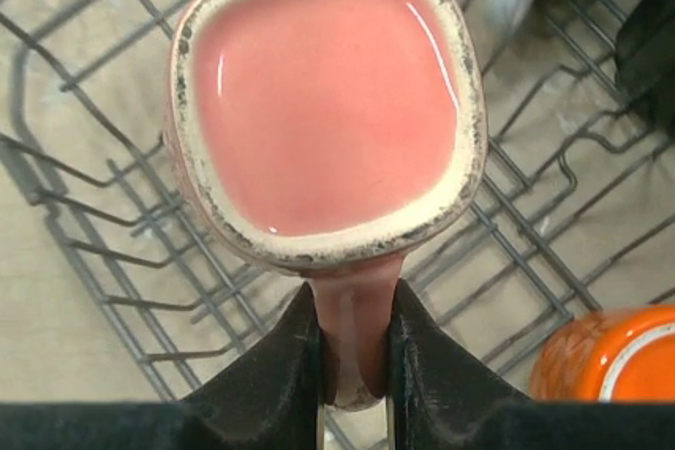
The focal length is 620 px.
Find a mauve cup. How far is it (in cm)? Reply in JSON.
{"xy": [348, 264], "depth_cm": 9.3}
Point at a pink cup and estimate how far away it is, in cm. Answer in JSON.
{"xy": [328, 130], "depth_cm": 8.8}
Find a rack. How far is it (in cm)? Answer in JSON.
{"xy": [584, 223], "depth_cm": 32.6}
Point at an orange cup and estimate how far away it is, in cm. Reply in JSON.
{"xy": [655, 351], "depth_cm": 22.2}
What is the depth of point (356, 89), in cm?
8.7
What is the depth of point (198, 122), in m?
0.086
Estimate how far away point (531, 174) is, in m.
0.331
